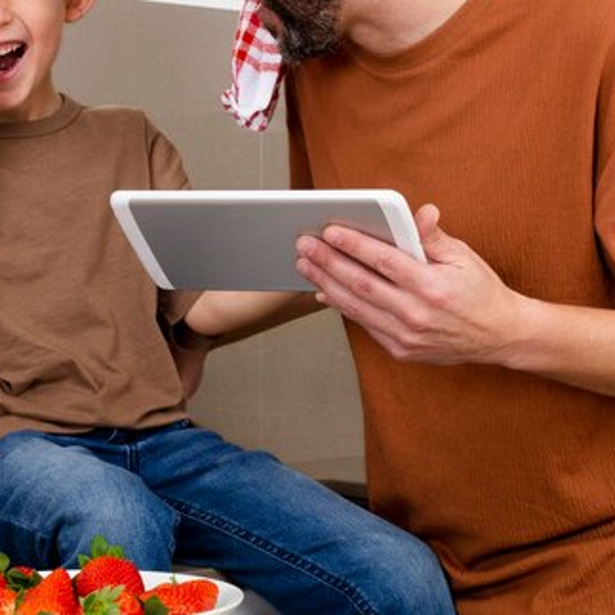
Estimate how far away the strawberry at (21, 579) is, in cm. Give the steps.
Edges: (5, 576), (42, 576)
Actual span ≈ 2.4 cm
Span in pixels = 42 - 5 = 37 px
Focal length ≈ 1810 px
Distance = focal length · actual span / span in pixels = 1810 · 2.4 / 37 = 117.4 cm
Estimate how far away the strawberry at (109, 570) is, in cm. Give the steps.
Edges: (74, 584), (143, 584)
Actual span ≈ 4.6 cm
Span in pixels = 143 - 74 = 69 px
Distance = focal length · actual span / span in pixels = 1810 · 4.6 / 69 = 120.7 cm
